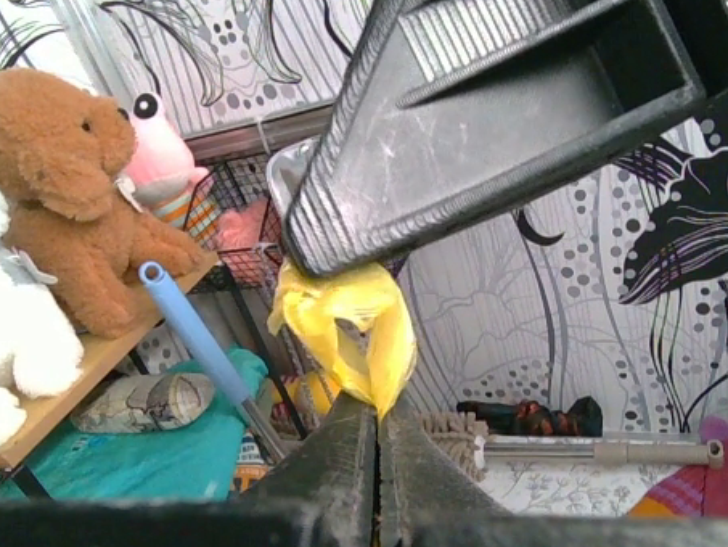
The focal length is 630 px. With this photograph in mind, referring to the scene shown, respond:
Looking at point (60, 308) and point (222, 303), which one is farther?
point (222, 303)

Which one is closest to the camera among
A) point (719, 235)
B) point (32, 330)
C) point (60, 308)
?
point (32, 330)

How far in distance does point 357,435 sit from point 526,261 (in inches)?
26.63

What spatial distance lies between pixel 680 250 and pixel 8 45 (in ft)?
2.525

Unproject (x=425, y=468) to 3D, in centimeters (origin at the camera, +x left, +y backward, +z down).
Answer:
(-0.9, -9.0, 2.9)

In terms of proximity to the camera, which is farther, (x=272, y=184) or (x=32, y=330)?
(x=272, y=184)

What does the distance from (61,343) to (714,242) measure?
635 millimetres

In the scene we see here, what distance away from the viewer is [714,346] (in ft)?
2.330

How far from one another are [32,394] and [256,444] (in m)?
0.204

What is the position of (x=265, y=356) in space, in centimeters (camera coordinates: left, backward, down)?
(11.5, -73.5, 9.8)

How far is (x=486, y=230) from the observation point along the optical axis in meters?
0.751

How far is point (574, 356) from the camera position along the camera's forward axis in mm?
796

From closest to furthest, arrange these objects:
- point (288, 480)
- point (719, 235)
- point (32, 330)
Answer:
point (288, 480)
point (32, 330)
point (719, 235)

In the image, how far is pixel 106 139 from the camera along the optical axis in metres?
0.550

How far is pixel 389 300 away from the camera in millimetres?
124

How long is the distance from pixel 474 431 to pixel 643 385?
0.226m

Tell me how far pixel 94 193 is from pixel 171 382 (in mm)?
191

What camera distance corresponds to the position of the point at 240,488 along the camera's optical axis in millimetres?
562

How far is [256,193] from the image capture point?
0.821 m

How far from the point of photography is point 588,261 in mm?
717

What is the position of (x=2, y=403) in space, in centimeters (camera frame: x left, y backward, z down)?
(26.6, -45.7, 9.5)

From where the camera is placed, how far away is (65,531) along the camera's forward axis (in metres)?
0.033
